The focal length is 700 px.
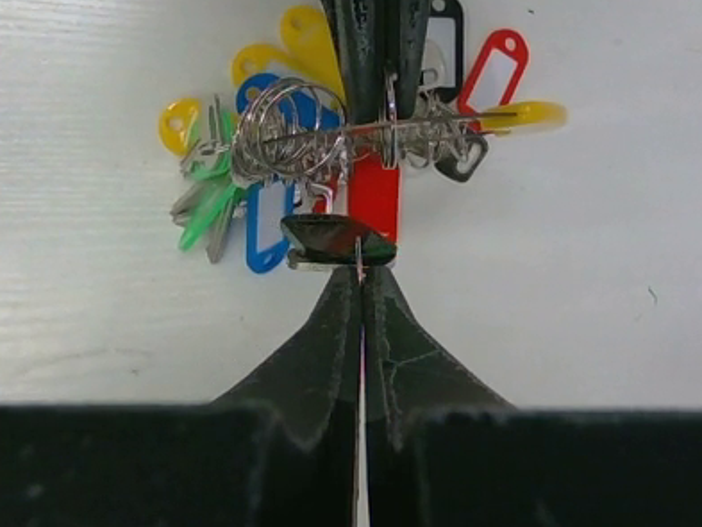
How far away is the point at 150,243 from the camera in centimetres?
27.1

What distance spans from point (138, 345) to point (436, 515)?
0.26 m

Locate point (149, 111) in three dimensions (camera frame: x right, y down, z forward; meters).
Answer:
(-0.077, -0.058, 0.264)

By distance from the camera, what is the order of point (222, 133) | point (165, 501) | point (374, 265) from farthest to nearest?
1. point (222, 133)
2. point (374, 265)
3. point (165, 501)

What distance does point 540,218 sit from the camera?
31.6 centimetres

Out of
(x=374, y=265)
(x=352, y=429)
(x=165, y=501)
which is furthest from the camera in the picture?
(x=374, y=265)

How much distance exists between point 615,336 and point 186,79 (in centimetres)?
22.9

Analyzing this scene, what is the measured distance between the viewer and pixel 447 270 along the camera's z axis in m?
0.31

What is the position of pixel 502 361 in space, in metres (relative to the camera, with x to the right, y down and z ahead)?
(0.069, 0.044, 0.320)

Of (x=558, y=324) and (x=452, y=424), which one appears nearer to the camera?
(x=452, y=424)

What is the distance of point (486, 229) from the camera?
1.014 feet

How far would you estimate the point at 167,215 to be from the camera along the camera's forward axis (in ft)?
0.89

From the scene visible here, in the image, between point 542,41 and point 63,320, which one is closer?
point 63,320

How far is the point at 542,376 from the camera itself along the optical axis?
0.33m

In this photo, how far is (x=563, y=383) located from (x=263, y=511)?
12.41 inches

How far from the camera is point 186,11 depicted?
0.860ft

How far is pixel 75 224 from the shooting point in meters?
0.26

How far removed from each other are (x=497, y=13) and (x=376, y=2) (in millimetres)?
189

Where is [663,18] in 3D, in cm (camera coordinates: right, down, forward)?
(15.0, -11.7, 32.0)

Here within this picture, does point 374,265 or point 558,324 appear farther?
point 558,324

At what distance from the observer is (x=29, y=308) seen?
26.3cm

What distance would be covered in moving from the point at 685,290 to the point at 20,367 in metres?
0.30
